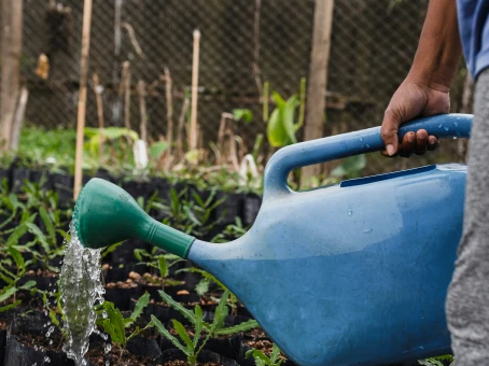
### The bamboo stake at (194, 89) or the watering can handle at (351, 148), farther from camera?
the bamboo stake

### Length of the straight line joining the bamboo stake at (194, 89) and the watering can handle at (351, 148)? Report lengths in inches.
86.6 in

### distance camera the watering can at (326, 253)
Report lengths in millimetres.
1071 mm

